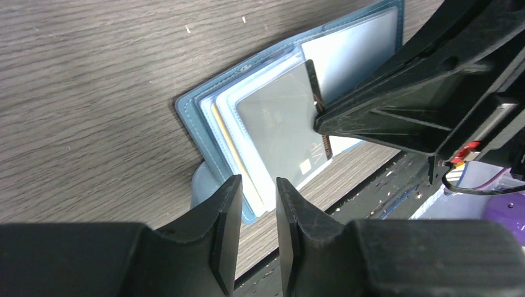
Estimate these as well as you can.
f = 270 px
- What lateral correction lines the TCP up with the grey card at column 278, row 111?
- Looks like 13 mm to the right.
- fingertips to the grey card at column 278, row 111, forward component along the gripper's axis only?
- About 39 mm along the axis.
